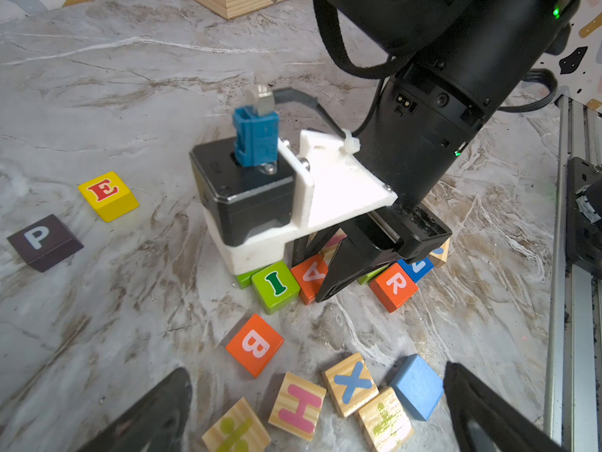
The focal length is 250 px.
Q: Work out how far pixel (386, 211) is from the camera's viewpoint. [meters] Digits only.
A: 0.131
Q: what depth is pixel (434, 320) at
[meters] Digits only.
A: 0.217
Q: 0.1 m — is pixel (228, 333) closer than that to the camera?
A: no
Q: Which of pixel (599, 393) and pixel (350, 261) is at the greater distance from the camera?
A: pixel (599, 393)
